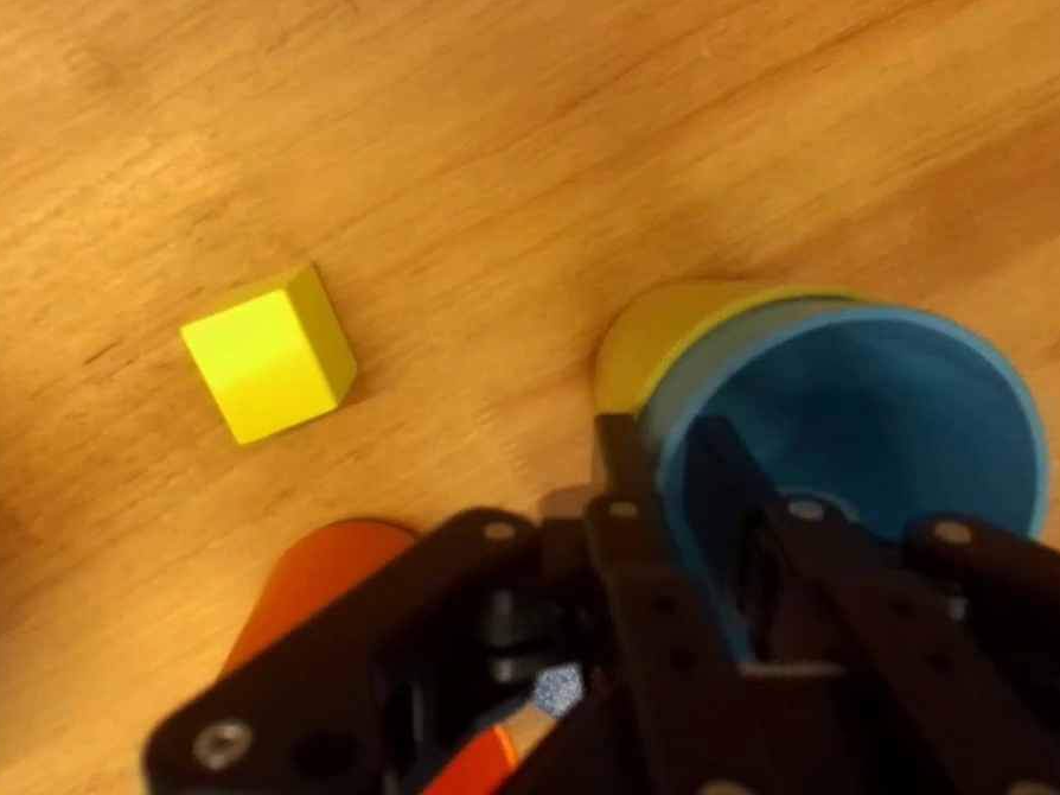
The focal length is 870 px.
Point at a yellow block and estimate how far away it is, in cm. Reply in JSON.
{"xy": [269, 348], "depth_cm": 21.6}
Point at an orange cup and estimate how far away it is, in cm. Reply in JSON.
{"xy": [338, 555], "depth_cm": 23.7}
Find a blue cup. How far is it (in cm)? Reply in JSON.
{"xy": [870, 399], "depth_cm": 20.2}
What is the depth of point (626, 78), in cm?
23.5
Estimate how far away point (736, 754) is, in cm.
7.3
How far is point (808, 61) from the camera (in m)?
0.240
